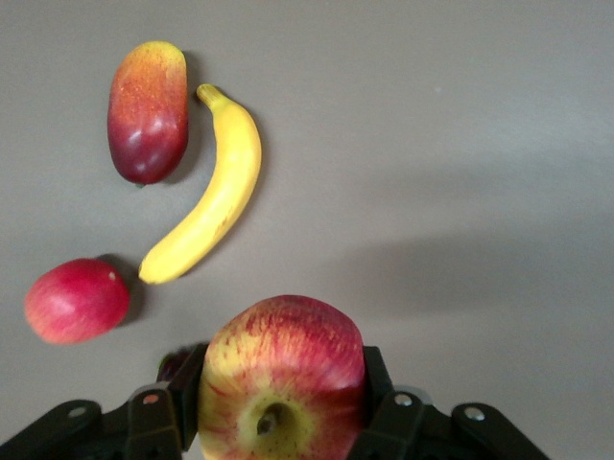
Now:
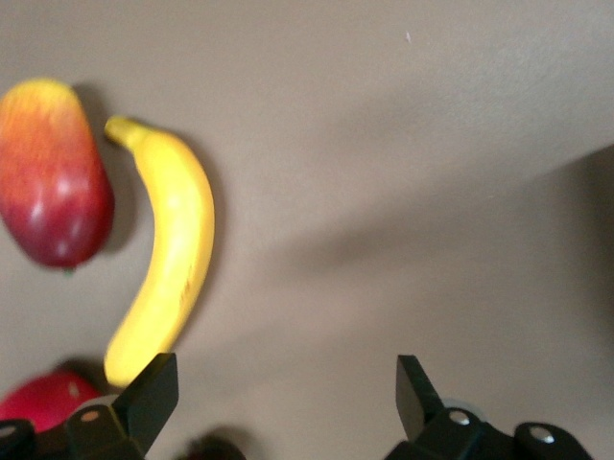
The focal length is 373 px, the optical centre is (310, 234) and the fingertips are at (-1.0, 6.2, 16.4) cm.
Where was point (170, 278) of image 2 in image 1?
[214, 211]
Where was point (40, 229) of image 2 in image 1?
[133, 148]
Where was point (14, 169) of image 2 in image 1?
[132, 100]
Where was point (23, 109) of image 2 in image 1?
[151, 60]
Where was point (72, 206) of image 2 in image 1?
[160, 139]
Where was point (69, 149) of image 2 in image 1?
[172, 97]
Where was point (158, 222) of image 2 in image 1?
[217, 169]
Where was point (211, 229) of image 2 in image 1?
[253, 185]
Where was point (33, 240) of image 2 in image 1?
[125, 154]
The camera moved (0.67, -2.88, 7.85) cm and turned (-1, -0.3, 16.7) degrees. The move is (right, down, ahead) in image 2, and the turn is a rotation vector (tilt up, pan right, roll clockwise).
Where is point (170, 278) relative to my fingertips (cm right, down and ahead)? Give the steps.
Same point in image 1: (214, 211)
Lens distortion: small
Without the rotation = (214, 211) rotated by (1, 0.3, -16.7) degrees = (213, 233)
Disparity in y = 233 - 278 = -45 px
Pixels from centre = 233 - 234 = -1 px
Depth = (focal length × move down - pixels from centre × move ahead) / disparity = (373 × (-2.88) - (-1) × 7.85) / (-45) = (-1074.24 - (-7.85)) / (-45) = -1066.39 / (-45) = 23.7 cm
Right of the camera = (x - centre x) × depth / focal length = (170 - 310) × 23.7 / 373 = -8.9 cm
Down from the camera = (y - centre y) × depth / focal length = (278 - 234) × 23.7 / 373 = 2.8 cm
Offset = (right, down, depth) - fingertips = (-8.9, 2.8, 23.7) - (-1.0, 6.2, 16.4) = (-7.9, -3.4, 7.3) cm
If I closed now, would that point be between the fingertips? no
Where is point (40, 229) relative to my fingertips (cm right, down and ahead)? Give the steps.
Same point in image 1: (133, 148)
Lens distortion: small
Without the rotation = (133, 148) rotated by (1, 0.3, -16.7) degrees = (117, 196)
Disparity in x = 117 - 40 = 77 px
Pixels from centre = 117 - 310 = -193 px
Depth = (focal length × move right - pixels from centre × move ahead) / disparity = (373 × 0.67 - (-193) × 7.85) / 77 = (249.91 - (-1515.05)) / 77 = 1764.96 / 77 = 22.9 cm
Right of the camera ≈ -16.7 cm
Down from the camera ≈ -0.3 cm
Offset = (right, down, depth) - fingertips = (-16.7, -0.3, 22.9) - (-1.0, 6.2, 16.4) = (-15.7, -6.5, 6.5) cm
If I closed now, would that point be between the fingertips? no
